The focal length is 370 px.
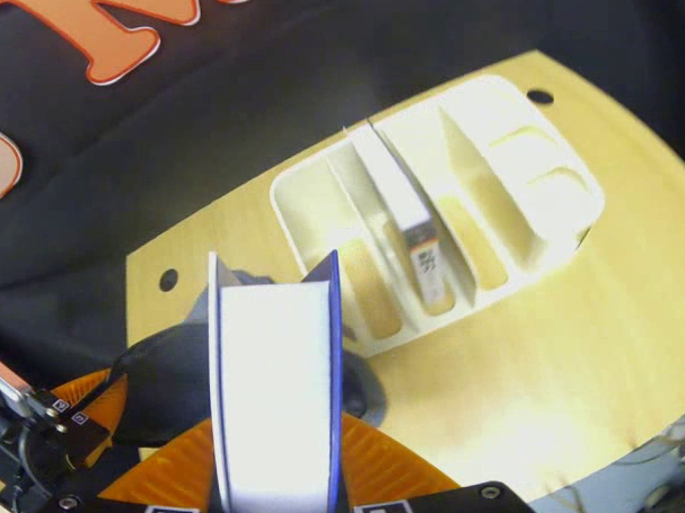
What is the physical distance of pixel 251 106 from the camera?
0.539 meters

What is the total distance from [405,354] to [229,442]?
41.3cm

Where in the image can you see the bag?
[164,380]

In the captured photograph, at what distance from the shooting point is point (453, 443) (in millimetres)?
395

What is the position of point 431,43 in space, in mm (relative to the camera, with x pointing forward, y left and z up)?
(535, -185, 430)

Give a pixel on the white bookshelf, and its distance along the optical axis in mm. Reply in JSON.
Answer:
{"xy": [536, 189], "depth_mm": 360}

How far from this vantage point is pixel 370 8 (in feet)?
1.393

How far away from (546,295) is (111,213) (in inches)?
31.74

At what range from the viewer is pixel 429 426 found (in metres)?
0.417

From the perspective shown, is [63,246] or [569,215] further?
[63,246]

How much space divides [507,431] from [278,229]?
533 millimetres

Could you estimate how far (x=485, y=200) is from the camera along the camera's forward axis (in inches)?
19.19

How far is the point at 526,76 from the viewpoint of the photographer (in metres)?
0.597

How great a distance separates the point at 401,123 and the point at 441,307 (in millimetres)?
277

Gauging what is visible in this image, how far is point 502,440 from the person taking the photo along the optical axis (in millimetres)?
375

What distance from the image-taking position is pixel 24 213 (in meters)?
0.513

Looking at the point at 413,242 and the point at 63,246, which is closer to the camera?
the point at 413,242

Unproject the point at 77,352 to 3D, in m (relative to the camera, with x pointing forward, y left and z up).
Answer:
(0.925, 0.864, -0.369)

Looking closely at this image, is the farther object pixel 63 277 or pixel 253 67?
pixel 63 277
